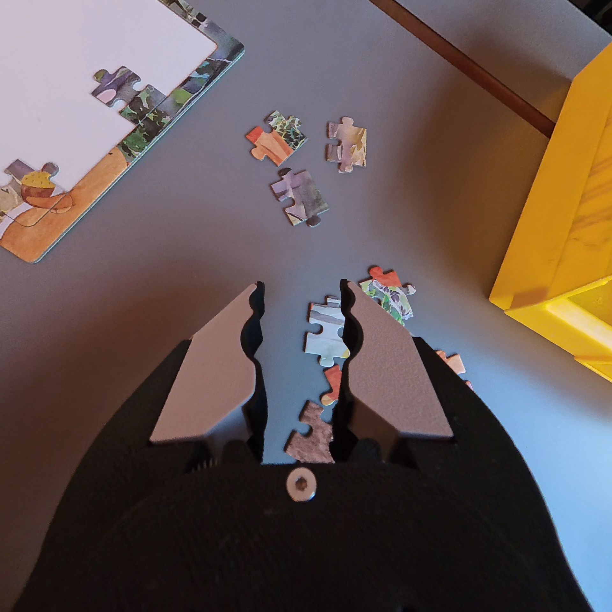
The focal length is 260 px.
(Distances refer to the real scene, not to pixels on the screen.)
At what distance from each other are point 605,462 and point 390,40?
388 mm

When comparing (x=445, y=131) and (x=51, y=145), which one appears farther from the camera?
(x=445, y=131)

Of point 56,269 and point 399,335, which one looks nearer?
point 399,335

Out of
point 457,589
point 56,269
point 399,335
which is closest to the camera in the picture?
point 457,589

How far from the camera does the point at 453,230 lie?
207mm

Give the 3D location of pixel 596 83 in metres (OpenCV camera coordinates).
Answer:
(0.243, -0.186, 0.215)

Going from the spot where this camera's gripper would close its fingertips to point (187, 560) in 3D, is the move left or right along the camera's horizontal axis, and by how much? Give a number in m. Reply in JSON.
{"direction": "left", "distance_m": 0.017}

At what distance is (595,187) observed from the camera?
158mm

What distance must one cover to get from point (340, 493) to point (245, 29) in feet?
0.989

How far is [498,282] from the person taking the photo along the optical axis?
0.652 ft

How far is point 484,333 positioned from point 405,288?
0.072 metres

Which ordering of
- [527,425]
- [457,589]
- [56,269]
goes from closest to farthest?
[457,589]
[56,269]
[527,425]

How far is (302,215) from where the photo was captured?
187 millimetres

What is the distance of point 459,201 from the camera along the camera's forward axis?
21.3cm

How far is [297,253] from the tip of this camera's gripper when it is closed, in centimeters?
3.8

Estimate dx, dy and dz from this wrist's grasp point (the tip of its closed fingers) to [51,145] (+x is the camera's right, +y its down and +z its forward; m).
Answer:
(-0.161, -0.089, 0.011)

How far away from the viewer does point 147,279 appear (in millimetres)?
162

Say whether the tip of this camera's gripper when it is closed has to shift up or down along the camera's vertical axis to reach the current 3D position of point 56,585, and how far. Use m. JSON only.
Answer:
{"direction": "down", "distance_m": 0.058}

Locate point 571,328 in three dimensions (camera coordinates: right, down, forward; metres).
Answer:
(0.156, 0.013, 0.151)

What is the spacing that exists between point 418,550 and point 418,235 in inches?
7.82

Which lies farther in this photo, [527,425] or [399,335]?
[527,425]

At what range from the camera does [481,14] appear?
251mm

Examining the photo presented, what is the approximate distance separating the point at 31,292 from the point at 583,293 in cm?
39.9

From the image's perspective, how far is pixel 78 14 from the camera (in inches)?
7.09

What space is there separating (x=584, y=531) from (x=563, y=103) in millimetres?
371

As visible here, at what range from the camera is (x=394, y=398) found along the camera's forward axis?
7.1 centimetres

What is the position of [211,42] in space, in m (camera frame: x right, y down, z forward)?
(-0.072, -0.200, 0.195)
